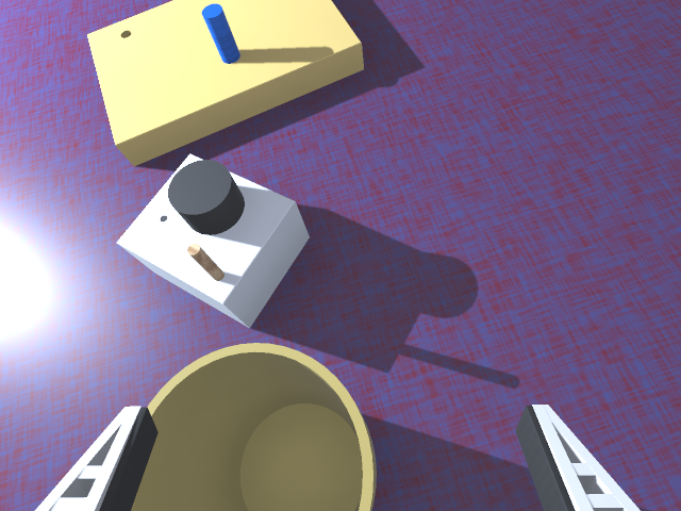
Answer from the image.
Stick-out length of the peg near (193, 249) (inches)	1.2
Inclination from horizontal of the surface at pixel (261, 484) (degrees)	0
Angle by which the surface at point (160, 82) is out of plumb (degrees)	90
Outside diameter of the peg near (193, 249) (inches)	0.2
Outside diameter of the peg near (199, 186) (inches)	1.3
